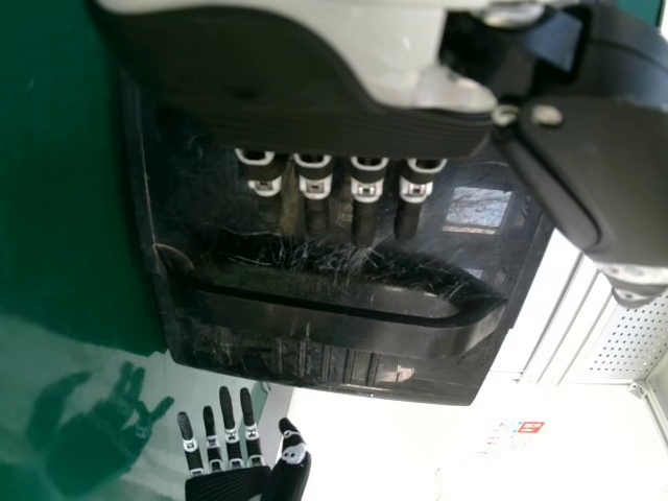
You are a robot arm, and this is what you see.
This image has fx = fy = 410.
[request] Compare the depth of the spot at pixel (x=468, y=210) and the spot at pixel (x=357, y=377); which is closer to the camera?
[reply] the spot at pixel (x=468, y=210)
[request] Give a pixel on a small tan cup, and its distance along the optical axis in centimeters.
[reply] small tan cup not visible
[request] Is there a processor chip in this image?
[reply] no
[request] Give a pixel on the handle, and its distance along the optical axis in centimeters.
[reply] (x=334, y=321), 21.2cm
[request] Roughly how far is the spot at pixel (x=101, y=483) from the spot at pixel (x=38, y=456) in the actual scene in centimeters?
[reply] 7.4cm
